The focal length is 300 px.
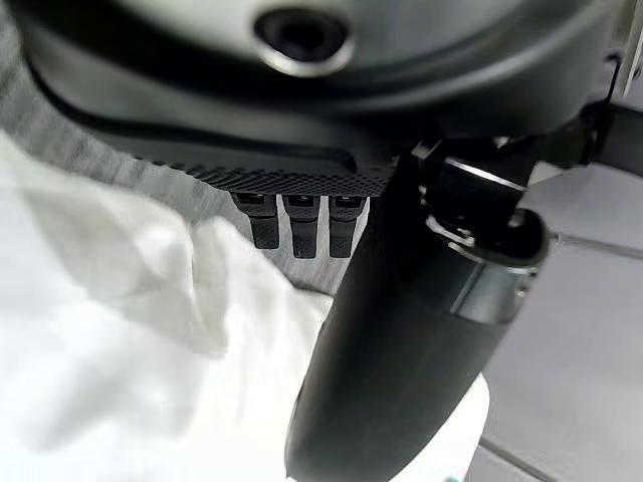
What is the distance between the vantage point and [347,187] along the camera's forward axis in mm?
99

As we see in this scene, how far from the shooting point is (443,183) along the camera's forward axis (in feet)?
0.187

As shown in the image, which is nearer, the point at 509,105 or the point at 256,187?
the point at 509,105

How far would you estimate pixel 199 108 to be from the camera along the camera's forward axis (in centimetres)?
5.5

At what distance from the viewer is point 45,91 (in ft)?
0.187

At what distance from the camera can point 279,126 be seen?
0.057 m

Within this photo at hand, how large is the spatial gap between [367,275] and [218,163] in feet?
0.138

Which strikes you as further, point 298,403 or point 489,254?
point 298,403

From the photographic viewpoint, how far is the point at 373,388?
2.60 inches

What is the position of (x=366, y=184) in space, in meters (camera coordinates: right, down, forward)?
(0.010, -0.022, 0.099)

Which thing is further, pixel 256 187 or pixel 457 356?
pixel 256 187

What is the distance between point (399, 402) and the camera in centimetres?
6.6

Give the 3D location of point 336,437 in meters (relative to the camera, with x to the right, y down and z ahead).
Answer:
(0.000, 0.045, 0.074)

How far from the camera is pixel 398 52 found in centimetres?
4.9

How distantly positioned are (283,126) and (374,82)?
18 millimetres

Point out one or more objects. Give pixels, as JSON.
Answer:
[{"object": "white sheet", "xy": [101, 300]}]

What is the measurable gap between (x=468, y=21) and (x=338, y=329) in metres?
0.062
